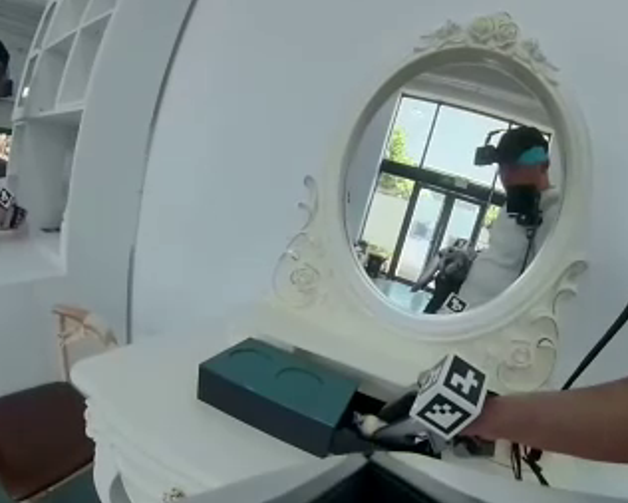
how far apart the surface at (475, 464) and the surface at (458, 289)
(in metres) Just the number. 0.384
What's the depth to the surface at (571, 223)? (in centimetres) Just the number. 52.3
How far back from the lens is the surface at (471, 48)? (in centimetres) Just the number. 60.3
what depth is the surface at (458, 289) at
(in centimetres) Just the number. 63.5
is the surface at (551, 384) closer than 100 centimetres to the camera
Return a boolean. True
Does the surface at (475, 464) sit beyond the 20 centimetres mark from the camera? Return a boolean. True
